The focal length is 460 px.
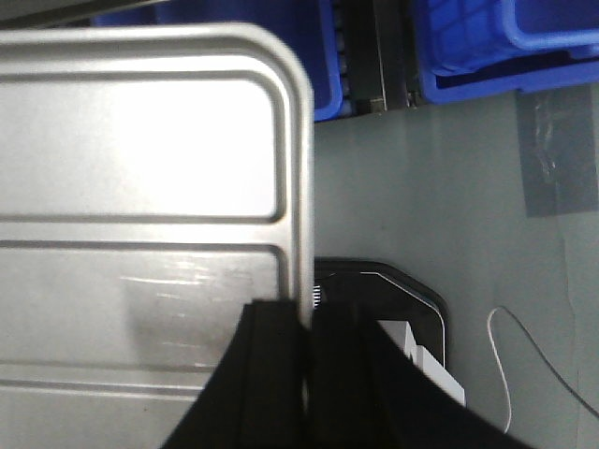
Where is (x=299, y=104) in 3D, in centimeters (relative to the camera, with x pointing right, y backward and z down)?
(0.0, -12.9, -2.9)

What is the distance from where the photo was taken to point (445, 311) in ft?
3.036

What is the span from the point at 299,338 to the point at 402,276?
0.856 m

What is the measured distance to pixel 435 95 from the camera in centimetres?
64.7

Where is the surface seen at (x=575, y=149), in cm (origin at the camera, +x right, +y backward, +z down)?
(60.6, -102.3, -13.0)

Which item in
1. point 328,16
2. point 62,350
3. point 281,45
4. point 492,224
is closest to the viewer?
point 281,45

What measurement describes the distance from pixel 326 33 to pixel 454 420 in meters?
0.658

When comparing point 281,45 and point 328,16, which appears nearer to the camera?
point 281,45

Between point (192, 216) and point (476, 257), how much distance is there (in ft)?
3.063

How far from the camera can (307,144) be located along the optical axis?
131 mm

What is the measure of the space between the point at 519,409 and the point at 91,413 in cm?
119.2

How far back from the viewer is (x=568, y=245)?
833 mm

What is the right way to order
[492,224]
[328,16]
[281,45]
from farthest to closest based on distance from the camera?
[492,224] > [328,16] > [281,45]

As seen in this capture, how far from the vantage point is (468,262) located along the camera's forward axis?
38.72 inches

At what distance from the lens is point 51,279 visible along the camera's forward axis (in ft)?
0.480

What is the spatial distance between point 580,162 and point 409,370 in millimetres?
1131

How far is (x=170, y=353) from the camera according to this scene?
0.480ft

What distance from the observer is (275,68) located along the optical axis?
0.127m

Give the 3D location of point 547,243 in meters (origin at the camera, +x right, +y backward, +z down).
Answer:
(0.445, -0.836, 0.064)

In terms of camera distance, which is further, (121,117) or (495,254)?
(495,254)

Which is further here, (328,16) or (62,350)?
(328,16)

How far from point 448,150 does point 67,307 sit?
0.908 meters

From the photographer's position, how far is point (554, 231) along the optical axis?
2.708ft
